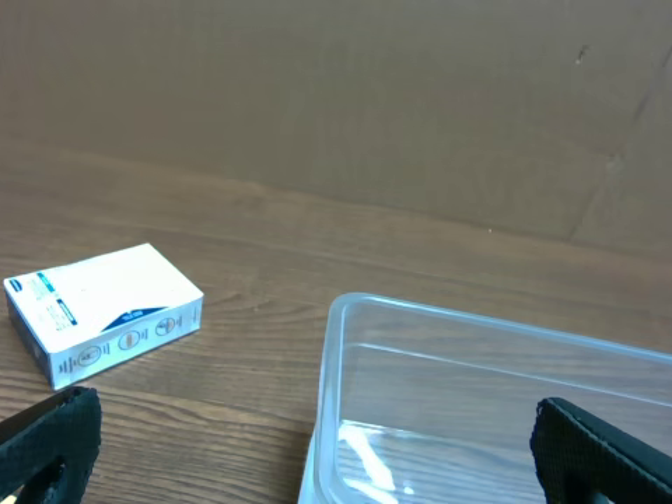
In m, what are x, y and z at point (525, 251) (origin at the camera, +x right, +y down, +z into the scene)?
(0.245, -0.001, 0.599)

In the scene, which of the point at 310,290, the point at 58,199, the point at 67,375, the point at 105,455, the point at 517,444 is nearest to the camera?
the point at 105,455

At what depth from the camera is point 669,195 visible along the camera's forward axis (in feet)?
2.058

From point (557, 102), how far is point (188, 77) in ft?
1.474

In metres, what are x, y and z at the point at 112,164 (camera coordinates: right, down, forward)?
(-0.286, -0.112, 0.567)

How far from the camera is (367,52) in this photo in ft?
1.734

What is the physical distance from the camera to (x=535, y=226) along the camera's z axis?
0.650 m

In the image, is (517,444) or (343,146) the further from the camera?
(343,146)

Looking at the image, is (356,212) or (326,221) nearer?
(326,221)

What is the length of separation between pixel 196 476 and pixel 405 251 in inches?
13.64

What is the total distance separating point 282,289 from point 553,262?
367mm

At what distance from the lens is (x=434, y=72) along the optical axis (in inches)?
21.32

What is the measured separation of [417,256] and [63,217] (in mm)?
376

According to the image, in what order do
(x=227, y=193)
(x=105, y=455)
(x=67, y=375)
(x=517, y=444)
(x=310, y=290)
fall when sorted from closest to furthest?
(x=105, y=455) → (x=67, y=375) → (x=517, y=444) → (x=310, y=290) → (x=227, y=193)

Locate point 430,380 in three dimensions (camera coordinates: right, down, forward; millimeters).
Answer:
(58, 80, 285)

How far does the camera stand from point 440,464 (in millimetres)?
290

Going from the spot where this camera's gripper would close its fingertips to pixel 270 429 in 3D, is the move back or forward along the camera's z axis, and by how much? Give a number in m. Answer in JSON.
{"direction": "forward", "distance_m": 0.189}

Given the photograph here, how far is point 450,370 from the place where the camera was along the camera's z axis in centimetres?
28.0

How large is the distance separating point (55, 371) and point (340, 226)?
349 millimetres

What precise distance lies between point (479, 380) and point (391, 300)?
0.267ft

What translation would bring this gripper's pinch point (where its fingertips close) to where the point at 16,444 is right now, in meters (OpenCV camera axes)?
(-0.044, -0.004, -0.027)

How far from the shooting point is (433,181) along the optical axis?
2.013 feet

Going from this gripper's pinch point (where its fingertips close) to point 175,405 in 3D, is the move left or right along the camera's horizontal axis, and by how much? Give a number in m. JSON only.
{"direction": "left", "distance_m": 0.096}

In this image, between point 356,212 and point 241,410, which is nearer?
point 241,410

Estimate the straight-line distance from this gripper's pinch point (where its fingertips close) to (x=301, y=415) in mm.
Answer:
217

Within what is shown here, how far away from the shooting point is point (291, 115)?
1.852 ft

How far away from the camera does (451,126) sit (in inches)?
22.67
